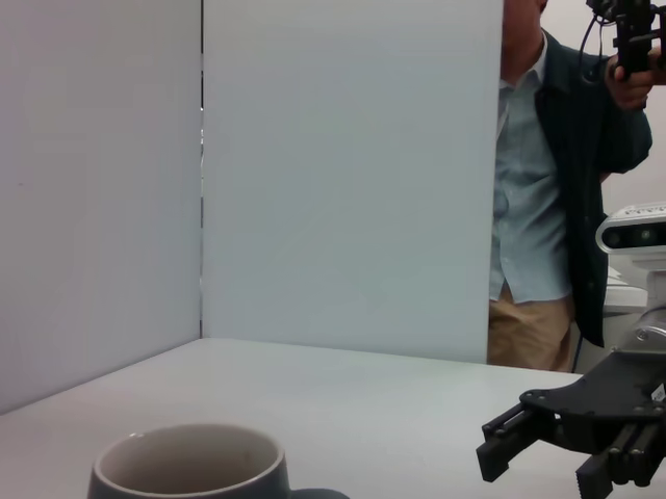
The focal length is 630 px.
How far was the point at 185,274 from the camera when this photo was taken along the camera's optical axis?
84.2 centimetres

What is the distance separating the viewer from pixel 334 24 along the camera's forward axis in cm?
78.1

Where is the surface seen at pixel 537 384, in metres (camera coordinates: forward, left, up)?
(0.692, -0.229, -0.143)

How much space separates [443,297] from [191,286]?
0.34m

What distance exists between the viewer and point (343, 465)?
1.589 feet

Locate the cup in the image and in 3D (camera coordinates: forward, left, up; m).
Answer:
[189,464], at (0.301, 0.064, -0.100)

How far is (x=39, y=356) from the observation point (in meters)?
0.61

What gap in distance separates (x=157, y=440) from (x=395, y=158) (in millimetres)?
548

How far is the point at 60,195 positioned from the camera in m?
0.63

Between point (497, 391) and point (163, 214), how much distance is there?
1.457 ft

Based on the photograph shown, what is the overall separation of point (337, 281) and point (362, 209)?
100mm

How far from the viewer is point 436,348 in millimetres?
793

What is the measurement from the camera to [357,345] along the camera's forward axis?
0.82 metres

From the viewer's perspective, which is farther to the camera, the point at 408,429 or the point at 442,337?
the point at 442,337

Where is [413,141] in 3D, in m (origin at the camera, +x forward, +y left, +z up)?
(0.770, -0.106, 0.134)

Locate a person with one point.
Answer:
[552, 187]

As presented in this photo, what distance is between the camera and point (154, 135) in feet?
2.50
